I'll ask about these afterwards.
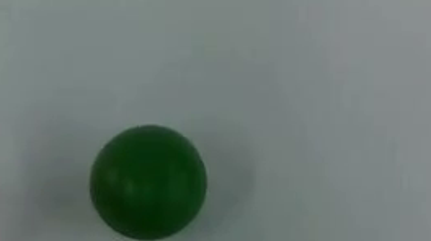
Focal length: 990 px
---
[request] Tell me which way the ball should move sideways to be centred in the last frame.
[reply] right
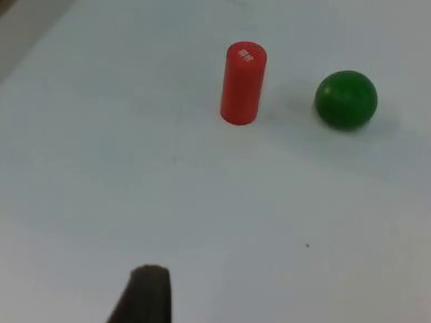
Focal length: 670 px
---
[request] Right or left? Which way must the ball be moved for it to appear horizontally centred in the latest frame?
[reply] left
